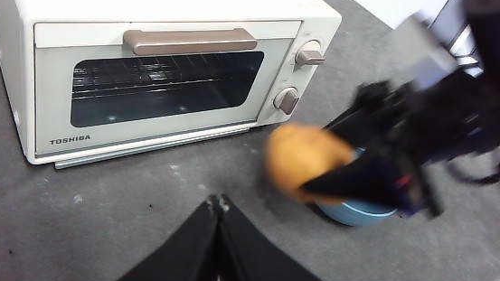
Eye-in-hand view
How far in front of the tool tip does the oven seen at (157, 43) sit along the tool axis, ignoring sideways offset?
Options: 26.2 centimetres | 37.1 centimetres

26.2 centimetres

How far should the hand move laterally to line up with the blue bowl seen at (355, 210)?
Options: 16.1 centimetres to the right | 16.1 centimetres to the left

16.1 centimetres to the right

Along the hand's up/down axis, how far is the oven seen at (157, 43) from the gripper's pointing line in cm?

1.1 centimetres up

How much further along its pointing direction must the tool tip go to reach the level of the blue bowl seen at (355, 210)?
Options: 31.0 centimetres | 61.3 centimetres | 121.2 centimetres | 15.7 centimetres

31.0 centimetres

How far to the left or right of where the gripper is pointing is the potato seen at (306, 162)?
Options: 8.2 centimetres to the right | 8.2 centimetres to the left

8.2 centimetres to the right

is the gripper right of the oven seen at (157, 43)
Options: Yes | No

Yes

Give the along-axis distance from the fingertip plane to the potato seen at (306, 162).
Options: 24.4 centimetres | 48.3 centimetres

24.4 centimetres

